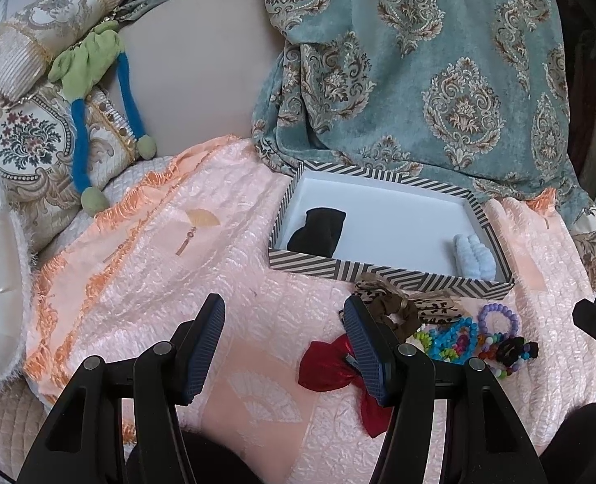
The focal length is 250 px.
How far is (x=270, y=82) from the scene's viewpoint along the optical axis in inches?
17.83

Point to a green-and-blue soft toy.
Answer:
[89,66]

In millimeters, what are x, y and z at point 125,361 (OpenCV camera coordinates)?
(-60, 43, 66)

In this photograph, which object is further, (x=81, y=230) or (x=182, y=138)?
(x=182, y=138)

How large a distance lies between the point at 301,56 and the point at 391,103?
0.676 feet

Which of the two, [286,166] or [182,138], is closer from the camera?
[286,166]

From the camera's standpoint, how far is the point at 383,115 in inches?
18.19

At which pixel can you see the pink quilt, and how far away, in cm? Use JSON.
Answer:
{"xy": [171, 284], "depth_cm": 27.4}

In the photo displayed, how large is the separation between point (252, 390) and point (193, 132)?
2.134 feet

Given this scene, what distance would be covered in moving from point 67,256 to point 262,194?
37.9cm

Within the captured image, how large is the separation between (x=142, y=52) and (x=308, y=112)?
539mm

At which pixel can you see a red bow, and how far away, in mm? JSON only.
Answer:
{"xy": [327, 366], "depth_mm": 200}

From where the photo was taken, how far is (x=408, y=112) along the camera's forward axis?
1.454ft

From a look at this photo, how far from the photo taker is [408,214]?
383 mm

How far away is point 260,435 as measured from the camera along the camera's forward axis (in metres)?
0.168

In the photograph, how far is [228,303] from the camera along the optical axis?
0.244 metres

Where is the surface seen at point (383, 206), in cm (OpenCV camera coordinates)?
(14.1, -5.7, 39.6)

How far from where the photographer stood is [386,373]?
6.7cm

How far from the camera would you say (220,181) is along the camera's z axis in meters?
0.448

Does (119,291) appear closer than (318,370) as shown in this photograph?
No
